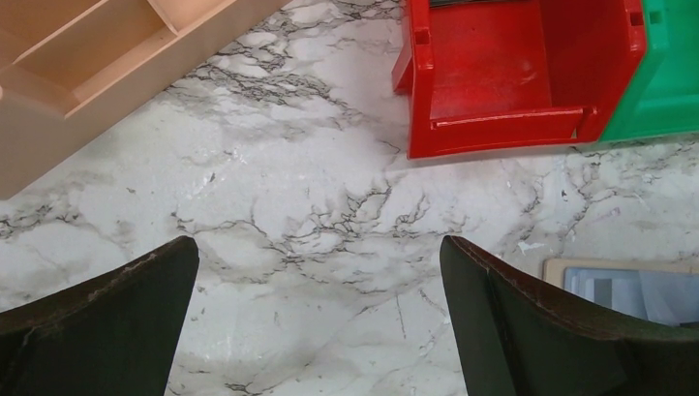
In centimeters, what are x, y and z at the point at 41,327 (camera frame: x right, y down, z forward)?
(-5.2, 2.2, 7.0)

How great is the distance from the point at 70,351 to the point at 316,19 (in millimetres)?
263

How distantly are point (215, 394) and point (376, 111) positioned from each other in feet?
0.717

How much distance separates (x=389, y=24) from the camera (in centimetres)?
29.1

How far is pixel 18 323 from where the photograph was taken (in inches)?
2.82

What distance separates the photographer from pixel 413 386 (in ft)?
0.928

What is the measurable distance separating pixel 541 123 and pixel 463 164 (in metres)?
0.057

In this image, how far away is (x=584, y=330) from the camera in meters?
0.069

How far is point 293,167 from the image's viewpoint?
0.284 metres

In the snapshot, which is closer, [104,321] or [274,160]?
[104,321]

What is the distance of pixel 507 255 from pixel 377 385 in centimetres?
12.5

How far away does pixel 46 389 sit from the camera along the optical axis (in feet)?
0.230

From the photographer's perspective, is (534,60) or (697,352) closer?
(697,352)

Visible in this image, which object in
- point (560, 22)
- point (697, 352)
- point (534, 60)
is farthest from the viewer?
point (534, 60)

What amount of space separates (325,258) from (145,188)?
13.1 centimetres

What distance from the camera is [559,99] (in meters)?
0.285

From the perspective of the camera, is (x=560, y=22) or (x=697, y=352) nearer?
(x=697, y=352)

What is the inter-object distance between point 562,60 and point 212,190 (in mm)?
248

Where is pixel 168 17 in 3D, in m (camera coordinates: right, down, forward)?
(-0.111, -0.110, 0.252)

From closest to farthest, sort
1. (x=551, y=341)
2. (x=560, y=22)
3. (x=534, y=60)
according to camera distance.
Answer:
(x=551, y=341)
(x=560, y=22)
(x=534, y=60)

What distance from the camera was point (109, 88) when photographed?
9.45 inches

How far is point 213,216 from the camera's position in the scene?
11.06 inches

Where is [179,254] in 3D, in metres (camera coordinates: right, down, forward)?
(-0.053, 0.017, 0.129)
